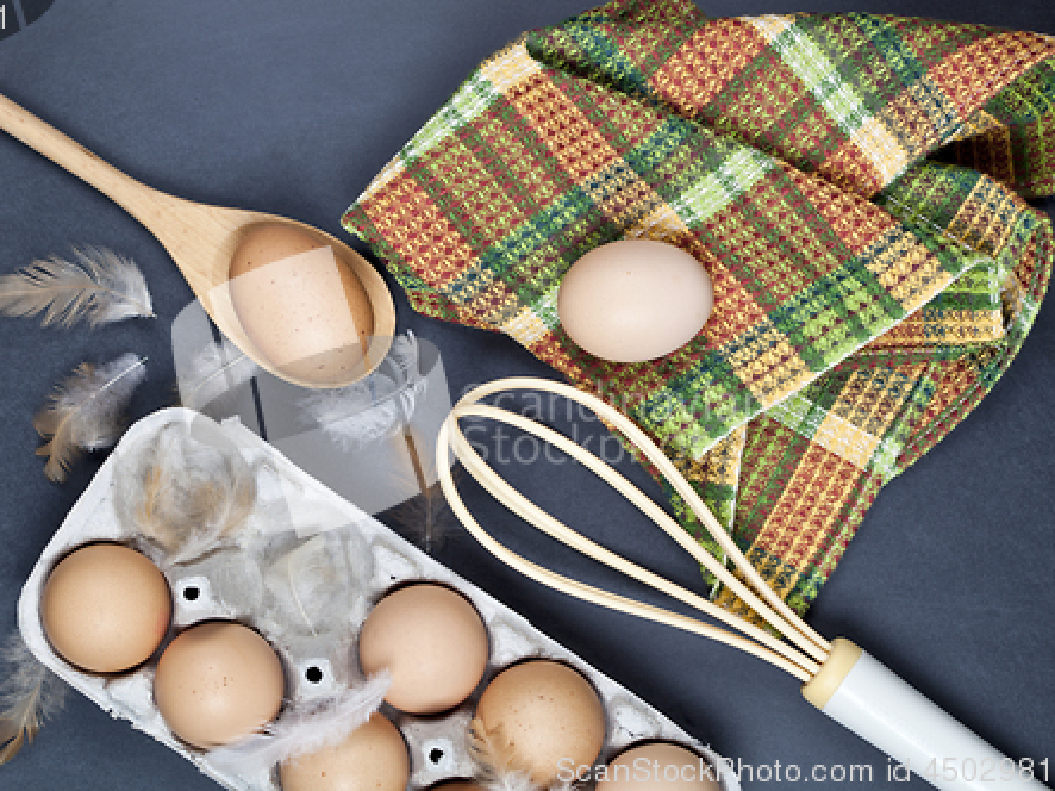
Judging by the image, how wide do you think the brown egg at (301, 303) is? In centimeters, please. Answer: about 4.2 centimetres
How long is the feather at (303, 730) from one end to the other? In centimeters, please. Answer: about 6.1 centimetres
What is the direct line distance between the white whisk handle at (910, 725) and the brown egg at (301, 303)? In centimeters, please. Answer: about 25.5 centimetres
